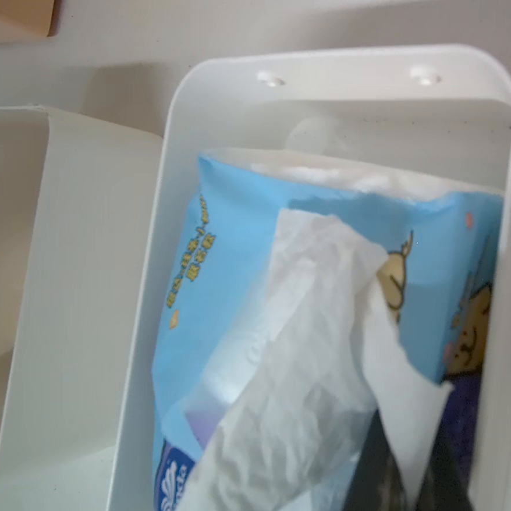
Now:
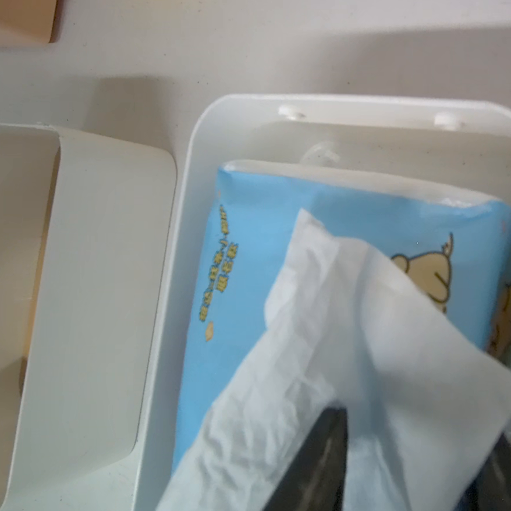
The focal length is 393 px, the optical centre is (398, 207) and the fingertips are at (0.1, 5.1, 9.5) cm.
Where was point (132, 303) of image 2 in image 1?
[118, 289]
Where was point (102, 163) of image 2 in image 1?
[89, 142]
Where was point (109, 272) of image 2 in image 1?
[94, 254]
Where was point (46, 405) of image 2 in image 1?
[30, 388]
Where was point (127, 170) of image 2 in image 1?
[116, 150]
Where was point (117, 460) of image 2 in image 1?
[104, 448]
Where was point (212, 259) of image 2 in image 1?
[186, 246]
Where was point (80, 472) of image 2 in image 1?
[67, 459]
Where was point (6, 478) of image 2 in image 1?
out of view
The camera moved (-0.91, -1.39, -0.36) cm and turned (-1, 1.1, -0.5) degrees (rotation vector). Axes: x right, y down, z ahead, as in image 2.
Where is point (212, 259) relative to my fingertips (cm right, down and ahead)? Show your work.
Same point in image 1: (186, 246)
Lens distortion: small
Without the rotation = (186, 246) rotated by (1, -1.1, 0.5) degrees = (176, 238)
Parallax in x = 176 - 212 = -36 px
Pixels from centre = 176 - 398 = -222 px
Depth = (focal length * move right - pixels from centre * move ahead) / parallax = (393 * (-0.91) - (-222) * (-0.36)) / (-36) = (-357.63 - 79.92) / (-36) = -437.55 / (-36) = 12.2 cm
Right of the camera = (x - centre x) * depth / focal length = (212 - 398) * 12.2 / 393 = -5.8 cm
Down from the camera = (y - centre y) * depth / focal length = (259 - 207) * 12.2 / 393 = 1.6 cm
Offset = (right, down, depth) - fingertips = (-5.8, 1.6, 12.2) - (0.1, 5.1, 9.5) = (-5.9, -3.5, 2.7) cm
If I closed now, would that point be between the fingertips? no
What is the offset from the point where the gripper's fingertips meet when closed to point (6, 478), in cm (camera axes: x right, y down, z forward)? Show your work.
Same point in image 1: out of view, so can't triangulate
Depth by eye: about 20.2 cm
Right of the camera: about -20.3 cm
Down from the camera: about 13.1 cm
Offset = (right, down, depth) - fingertips = (-20.3, 13.1, 20.2) - (0.1, 5.1, 9.5) = (-20.4, 8.0, 10.7) cm
If I closed now, would that point be between the fingertips? no
